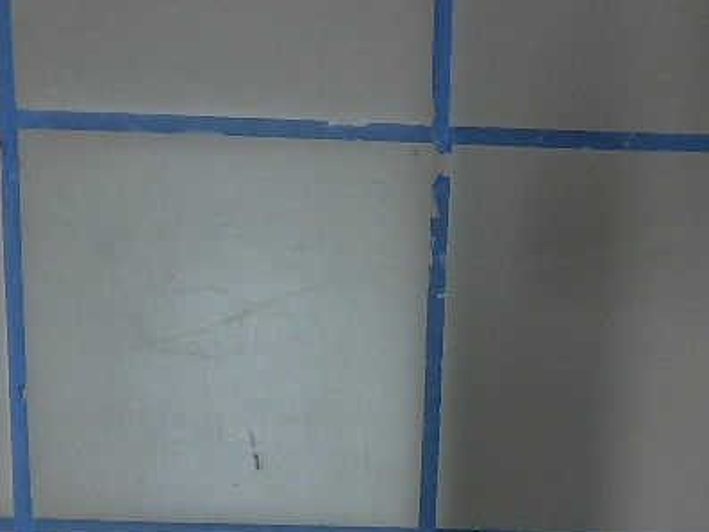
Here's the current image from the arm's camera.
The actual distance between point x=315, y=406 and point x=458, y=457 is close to 9.0cm.
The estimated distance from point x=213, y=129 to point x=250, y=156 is 2.5cm.
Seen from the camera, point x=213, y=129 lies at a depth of 47.0cm.
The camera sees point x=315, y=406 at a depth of 48.5cm.
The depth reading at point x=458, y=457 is 48.3cm.
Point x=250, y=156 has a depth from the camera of 47.0cm.
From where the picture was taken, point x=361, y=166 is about 46.6cm away.
